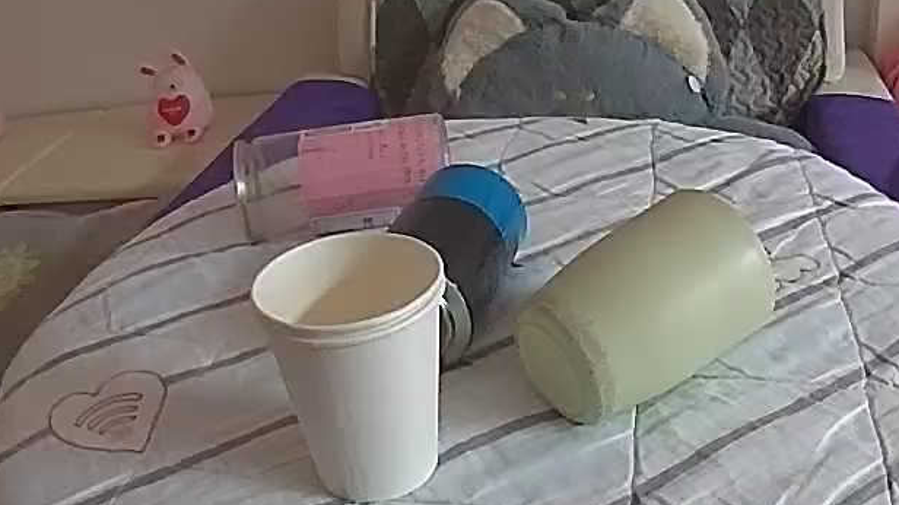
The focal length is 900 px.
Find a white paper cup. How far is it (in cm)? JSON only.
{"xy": [343, 324], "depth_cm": 30.8}
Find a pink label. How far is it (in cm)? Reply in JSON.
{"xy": [359, 167], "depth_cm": 53.5}
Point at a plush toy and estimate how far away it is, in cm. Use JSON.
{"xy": [181, 101], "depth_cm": 143.7}
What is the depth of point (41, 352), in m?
0.48
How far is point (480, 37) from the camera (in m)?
1.18
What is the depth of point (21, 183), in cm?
142.5
